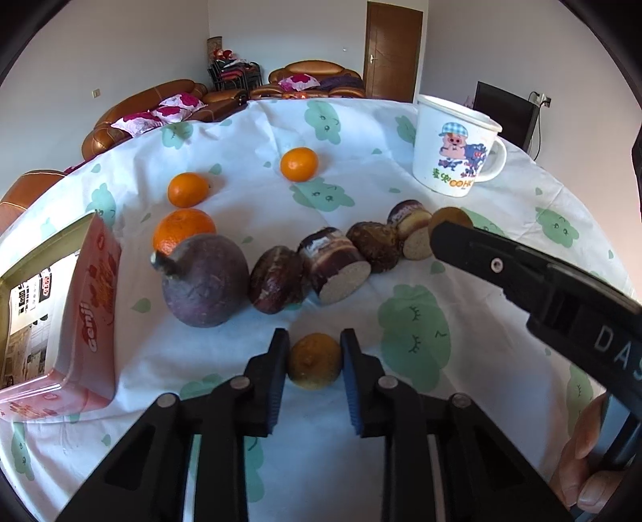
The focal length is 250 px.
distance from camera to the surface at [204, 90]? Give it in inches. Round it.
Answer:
The surface at [204, 90] sits about 97 in away.
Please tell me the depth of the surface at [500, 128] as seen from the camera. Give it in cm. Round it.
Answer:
Maybe 16 cm.
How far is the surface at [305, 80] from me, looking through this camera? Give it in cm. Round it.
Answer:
Depth: 254 cm.
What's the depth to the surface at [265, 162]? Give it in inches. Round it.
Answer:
10 in, roughly.
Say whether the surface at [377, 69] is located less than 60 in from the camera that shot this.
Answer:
Nope
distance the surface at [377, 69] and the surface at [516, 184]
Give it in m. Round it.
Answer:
Roughly 4.25 m.
